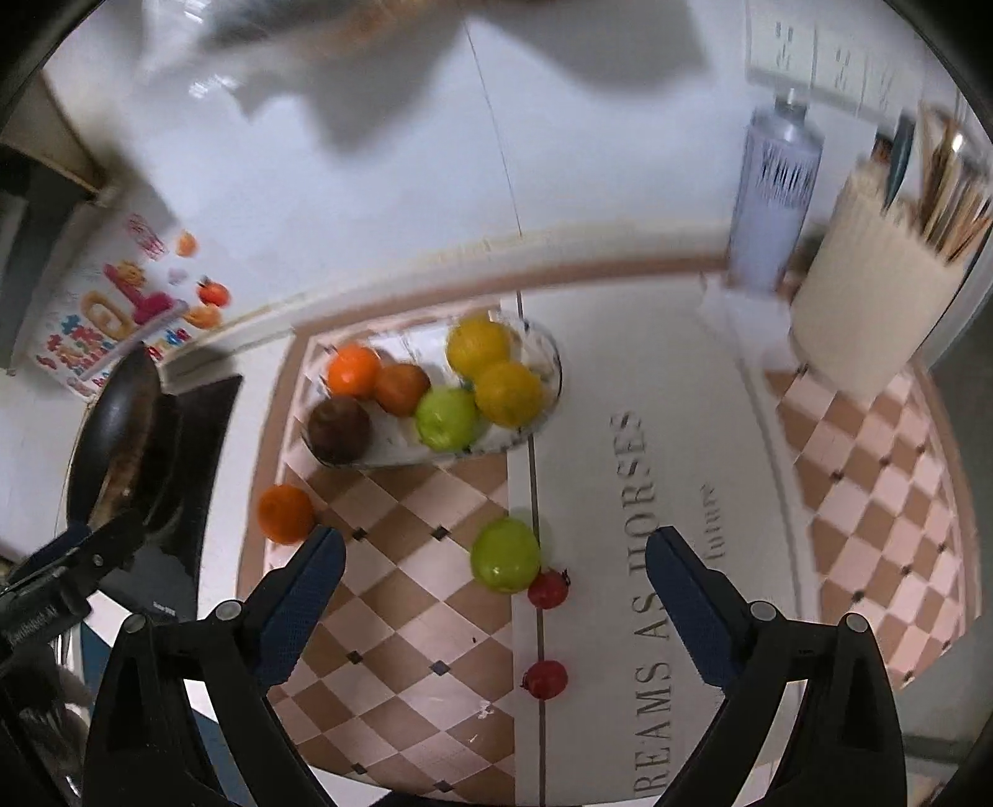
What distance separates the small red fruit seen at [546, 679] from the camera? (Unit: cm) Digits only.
23.1
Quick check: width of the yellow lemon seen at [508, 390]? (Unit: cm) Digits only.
5.6
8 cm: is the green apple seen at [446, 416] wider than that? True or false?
False
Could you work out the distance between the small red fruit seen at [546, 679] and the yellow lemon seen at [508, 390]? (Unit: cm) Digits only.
22.5
